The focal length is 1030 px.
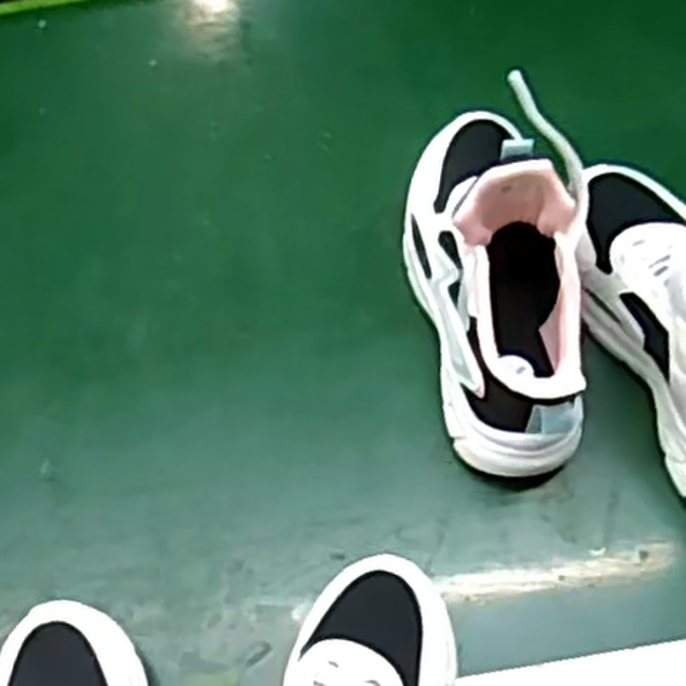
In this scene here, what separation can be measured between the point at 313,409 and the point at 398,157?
19.8cm

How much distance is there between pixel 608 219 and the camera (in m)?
0.656

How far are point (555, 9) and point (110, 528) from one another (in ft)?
1.658

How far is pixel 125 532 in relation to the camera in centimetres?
62.8

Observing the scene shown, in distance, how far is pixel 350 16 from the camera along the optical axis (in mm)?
794

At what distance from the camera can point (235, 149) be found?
29.50 inches

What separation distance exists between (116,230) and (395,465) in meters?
0.260

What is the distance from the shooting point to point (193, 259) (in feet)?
2.352

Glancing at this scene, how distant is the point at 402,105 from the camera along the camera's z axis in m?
0.758

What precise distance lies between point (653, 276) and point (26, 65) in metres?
0.481

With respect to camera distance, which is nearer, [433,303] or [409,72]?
[433,303]

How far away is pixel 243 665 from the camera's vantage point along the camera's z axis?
0.585 m

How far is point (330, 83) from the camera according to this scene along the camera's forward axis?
76.6cm

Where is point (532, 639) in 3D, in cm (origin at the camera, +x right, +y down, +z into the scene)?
(10.9, 17.3, 59.7)

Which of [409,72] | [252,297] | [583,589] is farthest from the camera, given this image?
[409,72]

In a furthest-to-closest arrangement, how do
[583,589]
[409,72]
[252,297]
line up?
[409,72] > [252,297] > [583,589]

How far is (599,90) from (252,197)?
0.888ft

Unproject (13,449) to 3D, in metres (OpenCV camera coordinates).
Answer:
(-0.214, 0.069, 0.647)

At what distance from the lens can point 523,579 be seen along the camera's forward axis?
0.612 meters

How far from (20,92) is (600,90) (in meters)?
0.431

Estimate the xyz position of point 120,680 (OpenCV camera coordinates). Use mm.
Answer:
(-118, 179, 524)

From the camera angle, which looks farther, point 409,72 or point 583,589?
point 409,72
